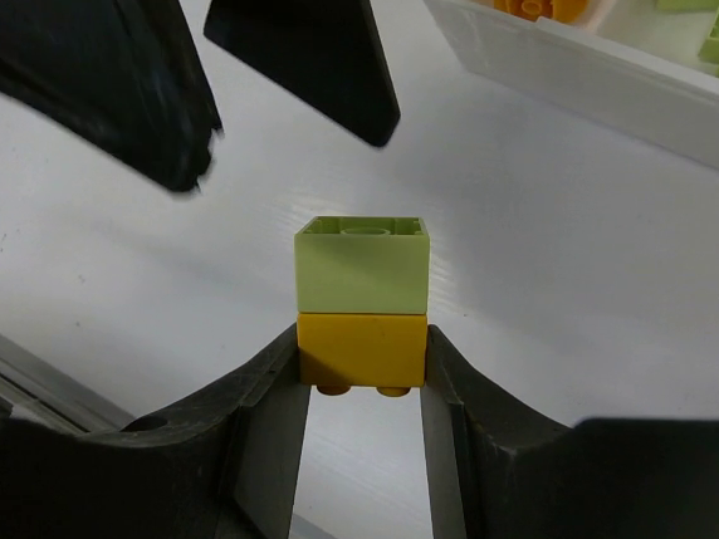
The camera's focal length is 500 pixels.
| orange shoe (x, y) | no orange shoe in view |
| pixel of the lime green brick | [362, 265] |
